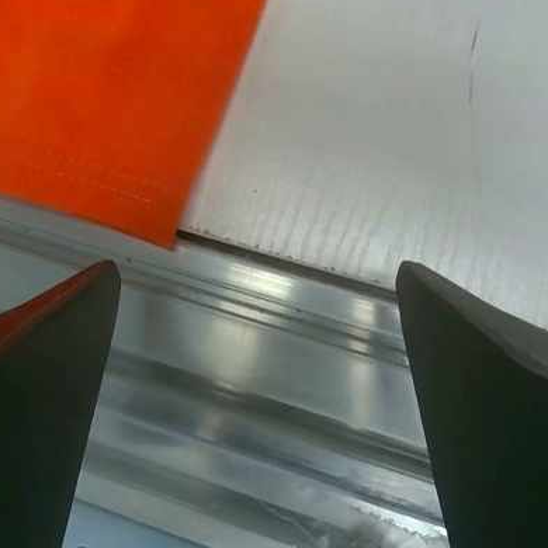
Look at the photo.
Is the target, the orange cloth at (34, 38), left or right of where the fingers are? left
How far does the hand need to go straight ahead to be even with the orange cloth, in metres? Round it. 0.09
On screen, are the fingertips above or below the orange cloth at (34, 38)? below
